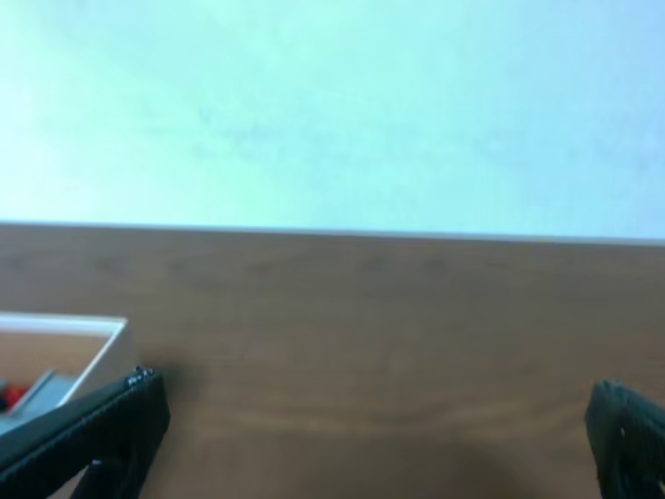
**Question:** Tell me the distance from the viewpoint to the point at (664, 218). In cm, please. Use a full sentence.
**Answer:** Seen from the camera, the point at (664, 218) lies at a depth of 60.6 centimeters.

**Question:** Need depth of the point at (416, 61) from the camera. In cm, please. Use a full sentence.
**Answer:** The z-distance from the camera to the point at (416, 61) is 53.4 centimeters.

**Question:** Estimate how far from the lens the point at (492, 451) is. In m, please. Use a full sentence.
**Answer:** Seen from the camera, the point at (492, 451) lies at a depth of 0.338 meters.

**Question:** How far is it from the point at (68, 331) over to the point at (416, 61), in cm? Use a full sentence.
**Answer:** A straight line from the point at (68, 331) to the point at (416, 61) would be 45.1 centimeters long.

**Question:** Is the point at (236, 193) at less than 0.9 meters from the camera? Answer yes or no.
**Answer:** yes

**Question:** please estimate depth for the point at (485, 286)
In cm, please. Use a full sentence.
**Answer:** The point at (485, 286) lies at roughly 53.3 centimeters from the camera.

